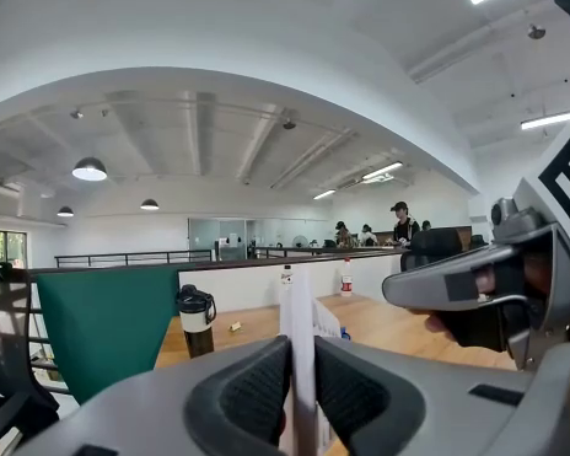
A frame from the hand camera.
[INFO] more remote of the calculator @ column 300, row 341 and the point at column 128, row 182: The point at column 128, row 182
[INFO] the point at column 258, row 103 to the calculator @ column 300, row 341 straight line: 3.6 metres
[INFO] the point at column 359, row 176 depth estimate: 4.9 metres
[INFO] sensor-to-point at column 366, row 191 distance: 5.2 metres
